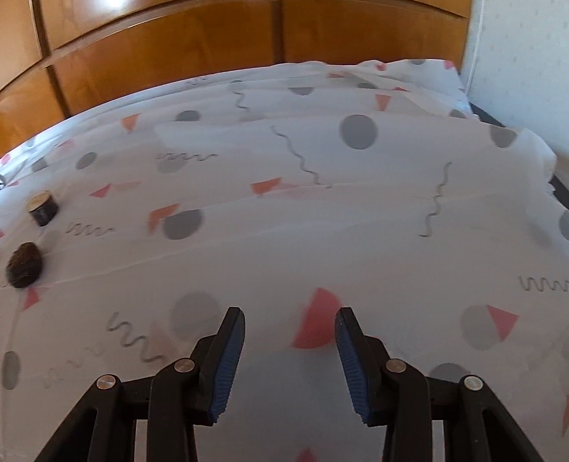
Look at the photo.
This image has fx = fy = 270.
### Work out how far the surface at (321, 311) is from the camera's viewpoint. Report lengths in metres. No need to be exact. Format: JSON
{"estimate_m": 0.14}

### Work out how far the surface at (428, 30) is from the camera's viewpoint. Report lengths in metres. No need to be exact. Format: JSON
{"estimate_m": 0.34}

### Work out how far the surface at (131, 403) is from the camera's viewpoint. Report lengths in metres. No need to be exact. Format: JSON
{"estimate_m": 0.06}

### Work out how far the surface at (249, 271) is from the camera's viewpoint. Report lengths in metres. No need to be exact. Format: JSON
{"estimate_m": 0.16}

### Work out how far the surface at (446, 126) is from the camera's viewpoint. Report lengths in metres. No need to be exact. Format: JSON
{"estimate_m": 0.18}

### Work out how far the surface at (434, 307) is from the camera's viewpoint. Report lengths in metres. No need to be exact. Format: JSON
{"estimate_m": 0.13}

